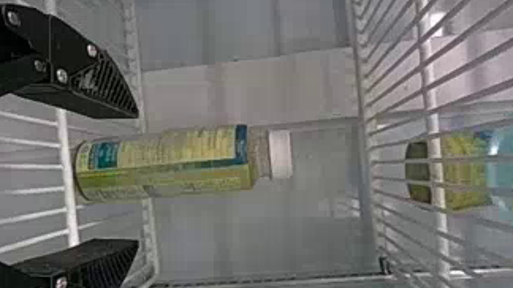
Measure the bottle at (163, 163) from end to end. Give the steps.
True size ≈ 17.5 cm
Edge pixels: (74, 172), (290, 152)
Apparent size = √((290 - 74)² + (172 - 152)²) = 217 px
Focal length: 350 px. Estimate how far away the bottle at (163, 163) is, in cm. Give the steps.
Distance = focal length × true size / apparent size = 350 × 17.5 / 217 = 28.2 cm
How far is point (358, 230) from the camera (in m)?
0.43
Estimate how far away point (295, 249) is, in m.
0.44
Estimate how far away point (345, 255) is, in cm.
43.4
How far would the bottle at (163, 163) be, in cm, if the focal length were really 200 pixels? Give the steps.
Distance = focal length × true size / apparent size = 200 × 17.5 / 217 = 16.1 cm
